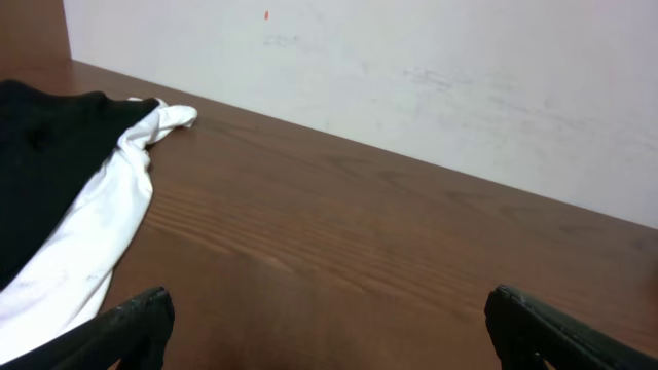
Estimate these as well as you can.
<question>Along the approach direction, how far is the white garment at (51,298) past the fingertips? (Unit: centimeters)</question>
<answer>Around 10.4cm.</answer>
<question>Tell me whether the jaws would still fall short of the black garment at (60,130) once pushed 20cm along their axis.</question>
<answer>Yes.</answer>
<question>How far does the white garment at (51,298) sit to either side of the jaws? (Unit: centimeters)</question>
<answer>Left 19.8cm.</answer>
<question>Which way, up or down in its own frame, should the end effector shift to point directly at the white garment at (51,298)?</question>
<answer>Down.</answer>
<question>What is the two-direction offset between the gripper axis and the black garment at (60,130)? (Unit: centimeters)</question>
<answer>Left 31.2cm and down 3.8cm.</answer>
